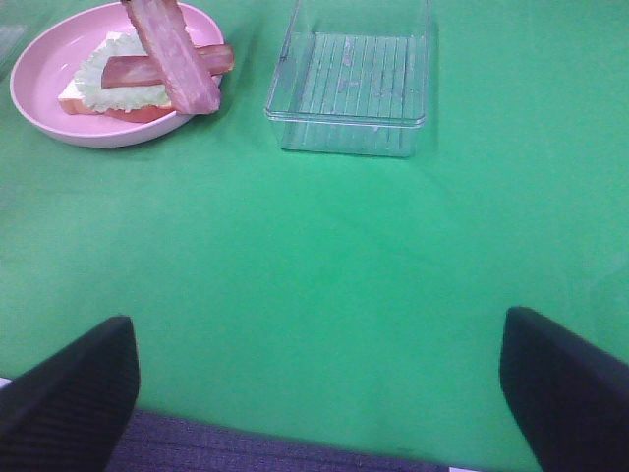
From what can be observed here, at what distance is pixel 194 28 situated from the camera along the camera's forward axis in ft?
1.691

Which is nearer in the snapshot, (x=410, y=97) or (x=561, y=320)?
(x=561, y=320)

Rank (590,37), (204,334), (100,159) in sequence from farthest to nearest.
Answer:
1. (590,37)
2. (100,159)
3. (204,334)

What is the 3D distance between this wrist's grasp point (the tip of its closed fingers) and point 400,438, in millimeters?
206

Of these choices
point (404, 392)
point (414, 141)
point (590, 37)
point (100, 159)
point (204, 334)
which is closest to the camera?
point (404, 392)

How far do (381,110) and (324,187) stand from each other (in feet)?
0.332

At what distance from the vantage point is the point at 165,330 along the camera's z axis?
0.342 meters

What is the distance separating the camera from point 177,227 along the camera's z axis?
390mm

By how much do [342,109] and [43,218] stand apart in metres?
0.270

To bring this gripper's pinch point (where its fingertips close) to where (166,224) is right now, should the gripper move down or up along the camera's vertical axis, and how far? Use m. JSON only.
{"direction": "up", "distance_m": 0.026}

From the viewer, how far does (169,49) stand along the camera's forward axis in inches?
15.39

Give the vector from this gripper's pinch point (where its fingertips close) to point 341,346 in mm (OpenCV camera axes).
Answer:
(18, 54, 206)

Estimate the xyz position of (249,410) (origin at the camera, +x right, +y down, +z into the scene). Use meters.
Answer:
(-0.041, 0.120, 0.308)

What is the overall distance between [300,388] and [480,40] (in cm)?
38.0

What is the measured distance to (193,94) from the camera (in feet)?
1.407

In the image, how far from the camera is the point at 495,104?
0.443 metres

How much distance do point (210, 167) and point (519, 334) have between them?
347 millimetres

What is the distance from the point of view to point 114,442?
0.107 m

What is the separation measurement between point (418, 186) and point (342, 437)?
199 mm

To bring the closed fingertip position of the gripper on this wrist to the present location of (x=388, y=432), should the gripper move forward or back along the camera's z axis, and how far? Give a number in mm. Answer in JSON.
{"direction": "forward", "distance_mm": 176}

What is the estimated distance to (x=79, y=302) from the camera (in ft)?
1.176

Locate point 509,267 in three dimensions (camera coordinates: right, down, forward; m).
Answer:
(0.138, 0.035, 0.351)

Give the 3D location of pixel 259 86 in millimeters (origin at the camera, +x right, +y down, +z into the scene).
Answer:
(-53, -129, 478)

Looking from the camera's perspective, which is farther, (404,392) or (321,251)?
(321,251)

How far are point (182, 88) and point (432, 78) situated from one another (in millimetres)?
231

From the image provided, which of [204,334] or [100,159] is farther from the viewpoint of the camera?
[100,159]

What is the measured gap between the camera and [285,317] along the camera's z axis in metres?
0.342
